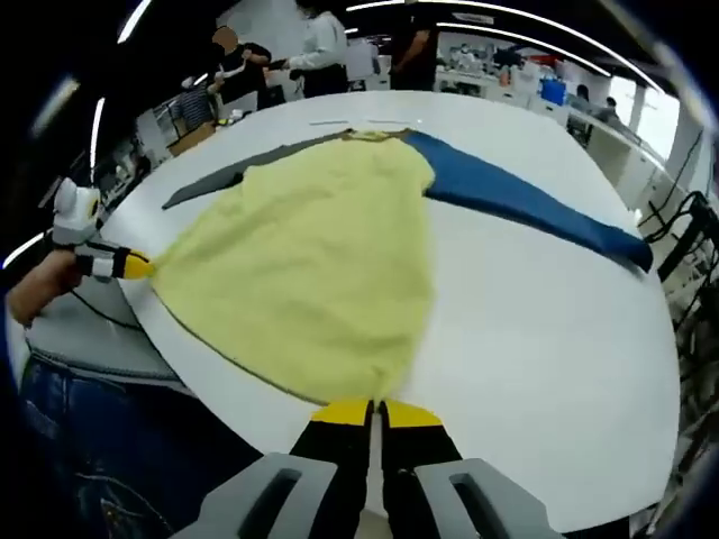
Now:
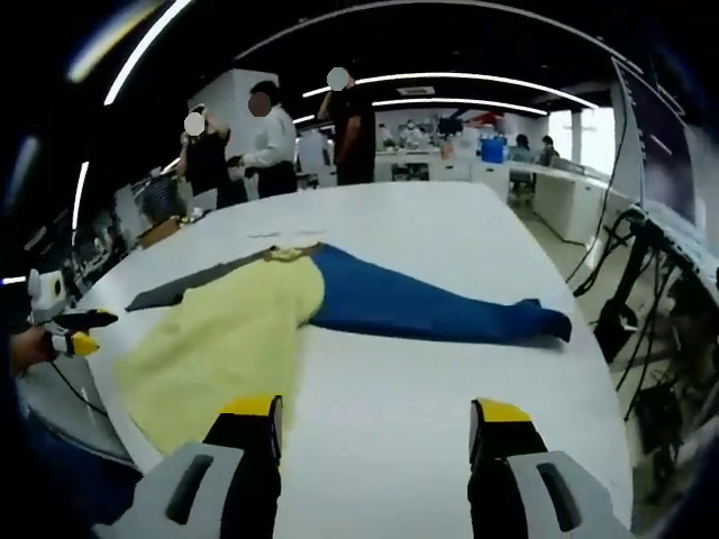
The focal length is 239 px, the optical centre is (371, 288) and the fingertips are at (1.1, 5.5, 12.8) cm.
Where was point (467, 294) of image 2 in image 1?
[568, 205]
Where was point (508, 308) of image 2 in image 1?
[606, 227]
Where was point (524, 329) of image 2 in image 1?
[618, 248]
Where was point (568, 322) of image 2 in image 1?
[651, 255]
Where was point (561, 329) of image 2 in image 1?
[645, 258]
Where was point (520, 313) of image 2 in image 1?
[615, 234]
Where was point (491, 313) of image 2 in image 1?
[593, 227]
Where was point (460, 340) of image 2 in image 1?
[571, 241]
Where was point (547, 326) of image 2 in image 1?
[635, 252]
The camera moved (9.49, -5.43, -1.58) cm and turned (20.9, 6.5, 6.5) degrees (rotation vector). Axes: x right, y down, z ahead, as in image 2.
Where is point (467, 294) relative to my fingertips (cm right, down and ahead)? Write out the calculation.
In image 1: (568, 205)
Lens distortion: too large to triangulate
Depth by eye ≈ 29.2 cm
Right of the camera ≈ 12.5 cm
Down from the camera ≈ 0.9 cm
From the fingertips = (right, down, depth) - fingertips = (12.5, 0.9, 29.2) - (1.1, 5.5, 12.8) = (11.4, -4.6, 16.4) cm
Is that point where the fingertips would close? no
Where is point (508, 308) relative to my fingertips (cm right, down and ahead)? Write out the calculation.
In image 1: (606, 227)
Lens distortion: too large to triangulate
Depth by eye ≈ 24.6 cm
Right of the camera ≈ 16.1 cm
Down from the camera ≈ 2.4 cm
From the fingertips = (right, down, depth) - fingertips = (16.1, 2.4, 24.6) - (1.1, 5.5, 12.8) = (15.0, -3.1, 11.8) cm
Is that point where the fingertips would close? no
